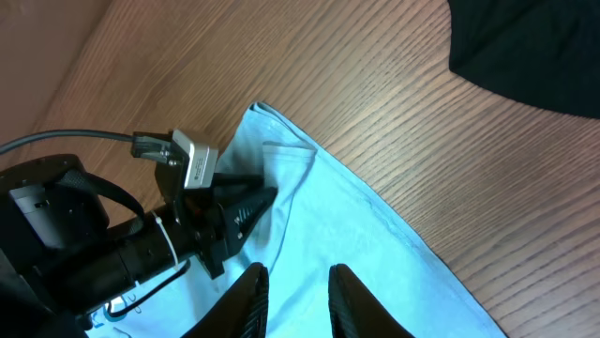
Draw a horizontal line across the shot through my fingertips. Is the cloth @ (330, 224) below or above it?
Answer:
above
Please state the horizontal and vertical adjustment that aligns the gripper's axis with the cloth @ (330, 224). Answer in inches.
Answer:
right by 1.4 inches, then down by 4.8 inches
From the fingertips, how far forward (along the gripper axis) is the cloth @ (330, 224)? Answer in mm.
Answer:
around 203 millimetres
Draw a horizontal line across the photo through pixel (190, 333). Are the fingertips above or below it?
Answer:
above
